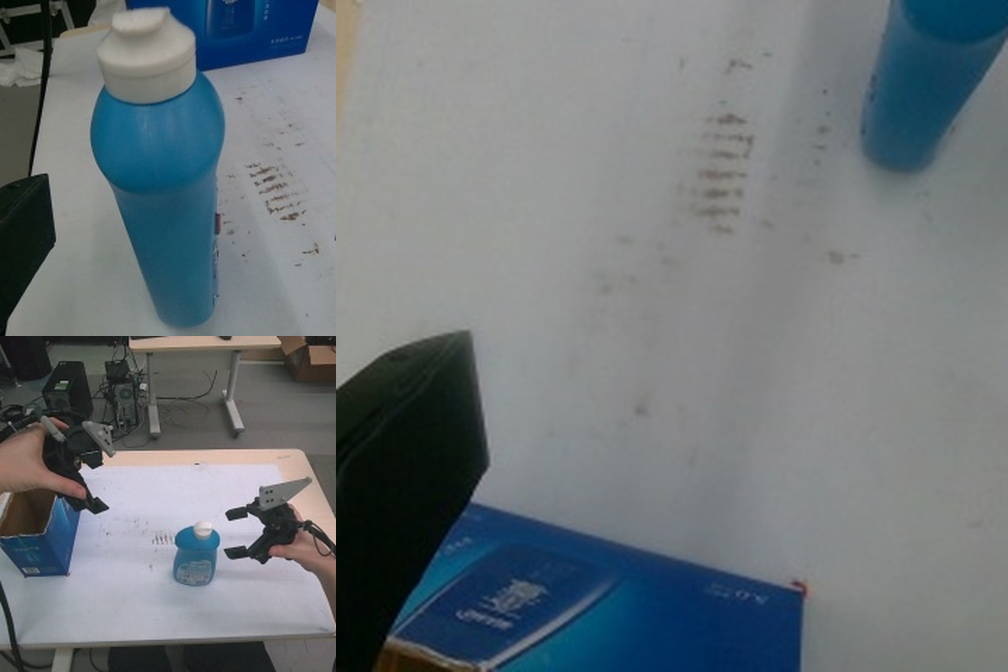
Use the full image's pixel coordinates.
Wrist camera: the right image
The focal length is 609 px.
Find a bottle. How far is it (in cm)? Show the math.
Position in the image: (928, 77)
Edges: (882, 37), (970, 92)
Span in the image = √((970 - 882)² + (92 - 37)²) = 104 px
Real span ≈ 4.2 cm
Depth = focal length · real span / span in the image = 609 · 4.2 / 104 = 24.6 cm
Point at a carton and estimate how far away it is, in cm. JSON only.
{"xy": [598, 601], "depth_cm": 27.6}
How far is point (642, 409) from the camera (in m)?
0.36
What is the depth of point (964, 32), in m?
0.20
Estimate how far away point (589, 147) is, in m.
0.37
